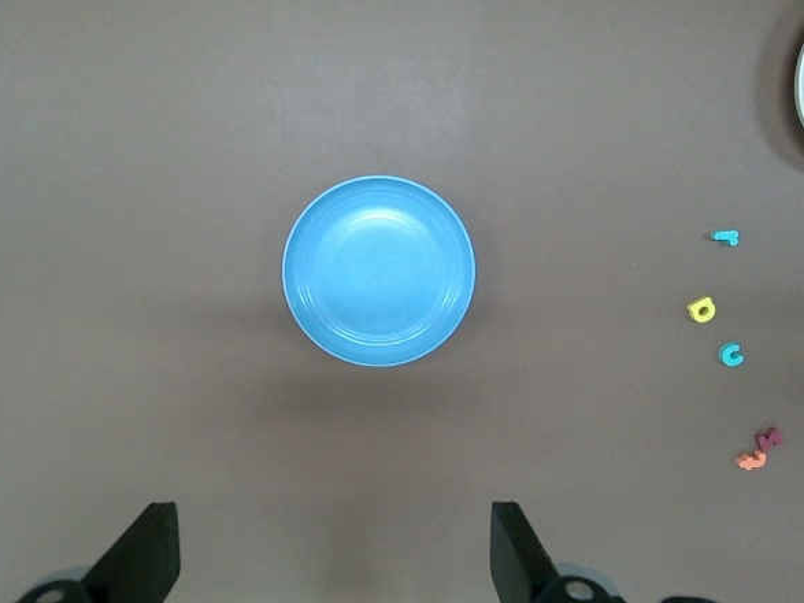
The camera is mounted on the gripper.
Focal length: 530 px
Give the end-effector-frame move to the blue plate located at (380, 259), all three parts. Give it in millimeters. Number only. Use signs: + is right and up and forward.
(20, 83, 403)

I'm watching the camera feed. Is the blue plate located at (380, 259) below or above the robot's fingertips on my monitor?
above

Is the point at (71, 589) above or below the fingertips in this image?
below

